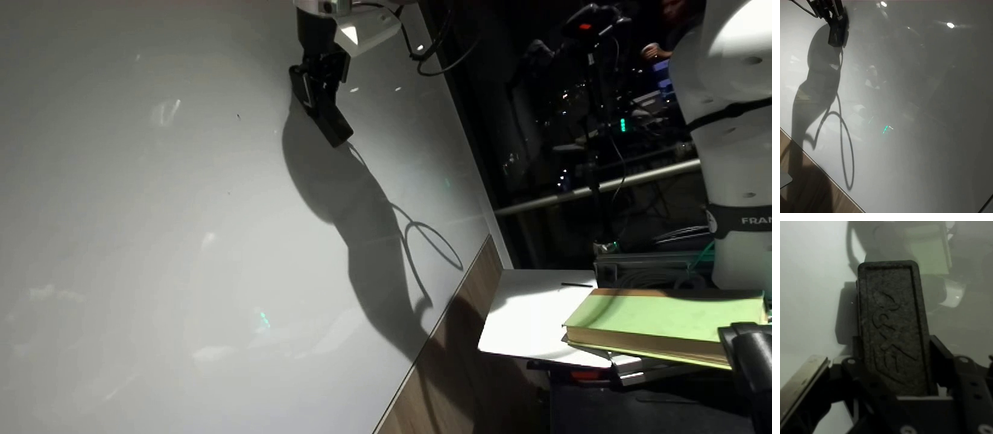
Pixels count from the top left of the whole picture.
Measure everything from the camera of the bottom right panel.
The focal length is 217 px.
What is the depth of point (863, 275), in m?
0.17
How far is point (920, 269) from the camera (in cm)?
21.5
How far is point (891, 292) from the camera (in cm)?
16.3
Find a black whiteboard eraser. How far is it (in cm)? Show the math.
Position in the image: (891, 324)
Endpoints: (859, 334), (927, 324)
Apparent size = sqrt((927 - 859)**2 + (334 - 324)**2) = 69 px
Real size ~ 4.9 cm
Distance from the camera = focal length * real size / apparent size = 217 * 4.9 / 69 = 15.4 cm
